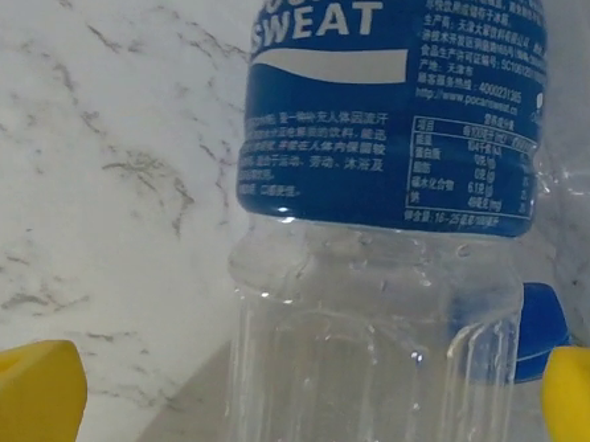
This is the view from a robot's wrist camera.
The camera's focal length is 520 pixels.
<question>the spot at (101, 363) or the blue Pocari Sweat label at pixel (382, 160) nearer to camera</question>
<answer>the blue Pocari Sweat label at pixel (382, 160)</answer>
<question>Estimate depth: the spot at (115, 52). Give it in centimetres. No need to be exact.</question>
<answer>13 cm</answer>
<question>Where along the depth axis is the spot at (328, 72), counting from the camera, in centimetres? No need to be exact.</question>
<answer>9 cm</answer>
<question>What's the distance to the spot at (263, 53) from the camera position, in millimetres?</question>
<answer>97 mm</answer>
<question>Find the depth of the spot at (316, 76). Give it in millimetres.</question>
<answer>87 mm</answer>
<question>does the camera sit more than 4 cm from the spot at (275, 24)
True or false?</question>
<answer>true</answer>
